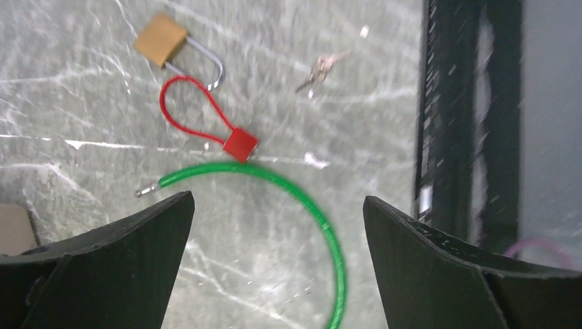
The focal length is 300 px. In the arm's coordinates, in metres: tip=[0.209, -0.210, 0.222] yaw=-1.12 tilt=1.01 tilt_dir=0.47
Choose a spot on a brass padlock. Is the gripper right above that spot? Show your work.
Brass padlock: at (163, 38)
Where the gripper would land: (290, 202)
Offset right in the picture ≈ -0.156 m
Offset up in the picture ≈ 0.198 m
Picture right, in the arm's axes = (cos(yaw), sin(yaw)) = (cos(-1.12), sin(-1.12)) = (0.436, -0.900)
Picture up, in the arm's axes = (-sin(yaw), cos(yaw)) = (0.900, 0.436)
Move = offset right · picture right + offset up · picture up = -0.156 · (0.436, -0.900) + 0.198 · (0.900, 0.436) = (0.110, 0.227) m
New position = tip + move = (0.209, -0.210) + (0.110, 0.227) = (0.319, 0.017) m
Length of the move = √(0.110² + 0.227²) = 0.252 m
Lined up (within 0.02 m)? 0.252 ≥ 0.02, so no
